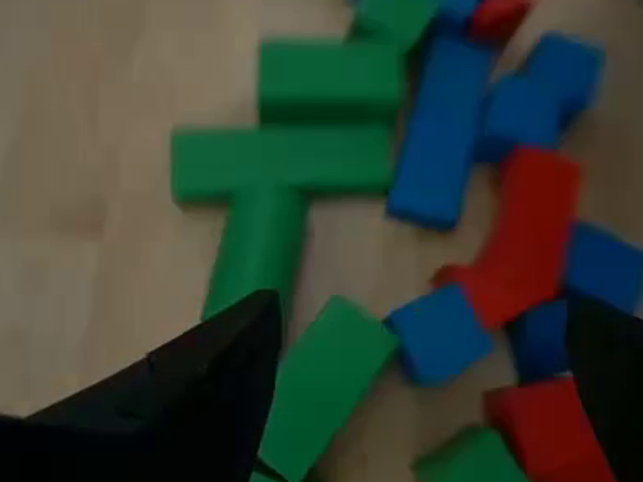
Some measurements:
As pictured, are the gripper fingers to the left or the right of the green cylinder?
right
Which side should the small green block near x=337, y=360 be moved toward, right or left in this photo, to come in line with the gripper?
right
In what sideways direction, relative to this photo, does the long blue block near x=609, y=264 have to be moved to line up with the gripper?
left
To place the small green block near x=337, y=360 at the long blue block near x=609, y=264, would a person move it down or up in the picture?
up
